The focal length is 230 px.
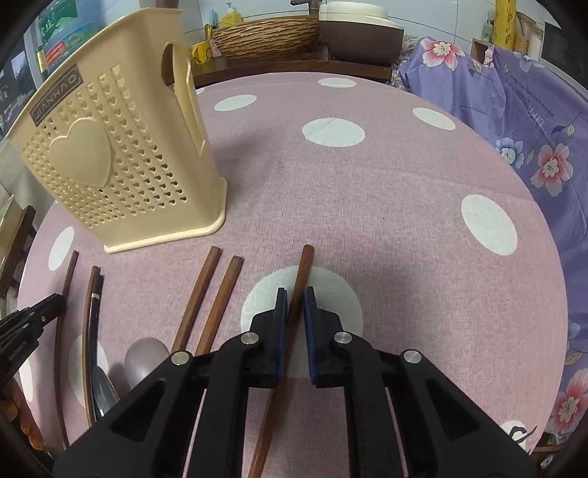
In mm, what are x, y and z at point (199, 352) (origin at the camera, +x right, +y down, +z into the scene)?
(-56, 67, 111)

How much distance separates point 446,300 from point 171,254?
0.654ft

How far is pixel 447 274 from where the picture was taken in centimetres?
12.9

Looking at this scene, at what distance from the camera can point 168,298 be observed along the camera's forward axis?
13.5 cm

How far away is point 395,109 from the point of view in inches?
10.51

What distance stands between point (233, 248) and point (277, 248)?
0.031 m

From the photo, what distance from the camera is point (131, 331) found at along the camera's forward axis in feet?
0.398

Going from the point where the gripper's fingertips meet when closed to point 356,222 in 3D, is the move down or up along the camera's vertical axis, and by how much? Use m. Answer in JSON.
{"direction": "up", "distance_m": 0.047}

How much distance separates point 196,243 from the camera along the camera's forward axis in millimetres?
160

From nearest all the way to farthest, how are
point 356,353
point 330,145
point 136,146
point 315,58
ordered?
point 356,353, point 136,146, point 330,145, point 315,58

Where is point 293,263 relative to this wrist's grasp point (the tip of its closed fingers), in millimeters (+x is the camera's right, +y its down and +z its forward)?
(-2, -20, 16)

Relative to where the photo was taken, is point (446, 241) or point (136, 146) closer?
point (136, 146)

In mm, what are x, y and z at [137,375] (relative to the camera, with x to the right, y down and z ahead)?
(-105, 93, 102)

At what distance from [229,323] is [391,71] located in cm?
67.3

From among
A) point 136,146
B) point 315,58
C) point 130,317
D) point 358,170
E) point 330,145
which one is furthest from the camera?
point 315,58

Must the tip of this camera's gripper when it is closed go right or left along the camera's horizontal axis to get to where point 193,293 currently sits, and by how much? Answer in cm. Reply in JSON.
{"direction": "left", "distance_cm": 6.6}

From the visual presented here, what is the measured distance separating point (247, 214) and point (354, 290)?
97 millimetres

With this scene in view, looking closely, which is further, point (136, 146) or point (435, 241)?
point (435, 241)

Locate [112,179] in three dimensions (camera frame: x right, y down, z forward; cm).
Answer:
(-11.4, -3.6, 10.4)

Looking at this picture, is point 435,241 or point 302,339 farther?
point 435,241

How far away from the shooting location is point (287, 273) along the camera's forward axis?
14.1cm

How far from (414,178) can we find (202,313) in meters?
0.204

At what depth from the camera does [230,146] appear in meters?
0.232

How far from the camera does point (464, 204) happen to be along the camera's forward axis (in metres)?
0.162

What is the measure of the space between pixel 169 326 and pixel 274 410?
0.277 feet

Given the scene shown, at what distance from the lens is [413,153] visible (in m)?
0.204

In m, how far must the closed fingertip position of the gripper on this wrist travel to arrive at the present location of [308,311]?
0.028
